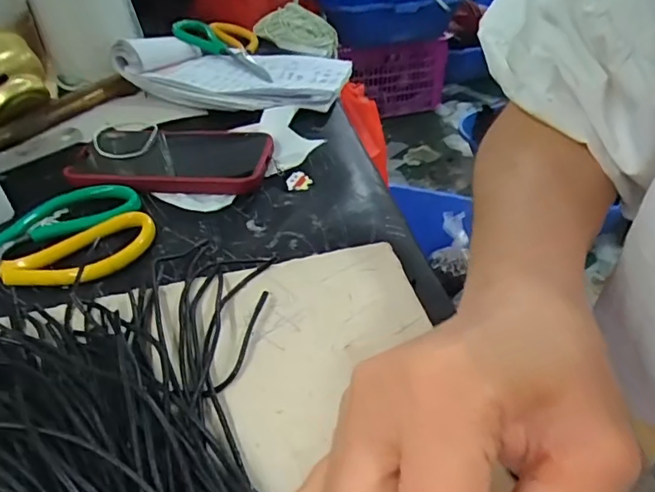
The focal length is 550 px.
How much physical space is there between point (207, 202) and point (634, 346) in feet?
1.028

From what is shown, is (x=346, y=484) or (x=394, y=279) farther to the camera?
(x=394, y=279)

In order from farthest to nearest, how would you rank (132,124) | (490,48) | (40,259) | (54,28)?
(54,28) > (132,124) > (40,259) > (490,48)

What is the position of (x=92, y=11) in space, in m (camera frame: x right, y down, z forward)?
(-0.257, -0.256, 0.601)

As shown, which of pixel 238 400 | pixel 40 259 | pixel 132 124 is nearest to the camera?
pixel 238 400

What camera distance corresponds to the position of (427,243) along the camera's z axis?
4.584 feet

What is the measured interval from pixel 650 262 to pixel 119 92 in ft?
1.731

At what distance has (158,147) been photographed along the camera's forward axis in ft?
1.651

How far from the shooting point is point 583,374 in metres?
0.148

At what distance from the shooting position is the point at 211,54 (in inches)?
25.60

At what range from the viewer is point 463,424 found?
0.130 meters

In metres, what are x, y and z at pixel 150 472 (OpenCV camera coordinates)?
(-0.070, 0.090, 0.218)

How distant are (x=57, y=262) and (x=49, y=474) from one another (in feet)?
0.659

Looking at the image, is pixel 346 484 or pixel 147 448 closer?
pixel 346 484

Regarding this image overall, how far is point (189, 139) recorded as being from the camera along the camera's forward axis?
502 millimetres

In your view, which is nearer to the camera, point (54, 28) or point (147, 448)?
point (147, 448)

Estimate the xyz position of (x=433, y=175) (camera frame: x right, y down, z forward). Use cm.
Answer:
(37.5, -25.0, 194.4)

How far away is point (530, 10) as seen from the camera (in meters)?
0.317

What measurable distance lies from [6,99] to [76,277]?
0.250 m

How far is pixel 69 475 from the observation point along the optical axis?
0.216m

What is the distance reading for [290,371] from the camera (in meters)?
0.279

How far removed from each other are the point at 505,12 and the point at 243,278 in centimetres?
21.7
